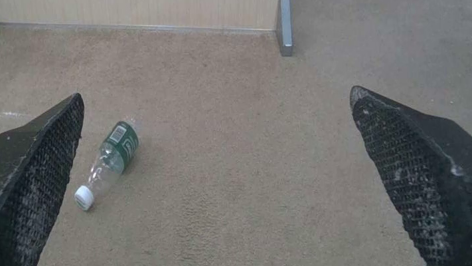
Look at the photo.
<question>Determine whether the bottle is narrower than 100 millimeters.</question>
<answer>yes</answer>
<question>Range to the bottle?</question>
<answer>That's 634 millimeters.</answer>
